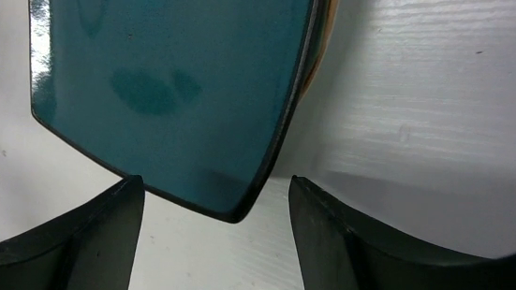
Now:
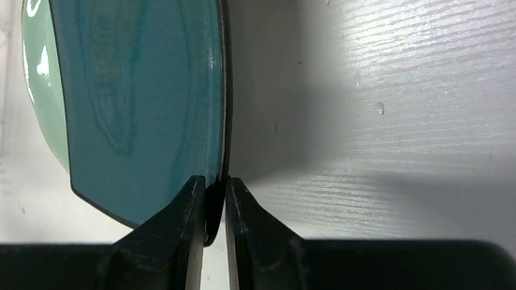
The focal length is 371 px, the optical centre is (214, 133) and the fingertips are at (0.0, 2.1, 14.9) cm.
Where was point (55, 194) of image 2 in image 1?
[45, 135]
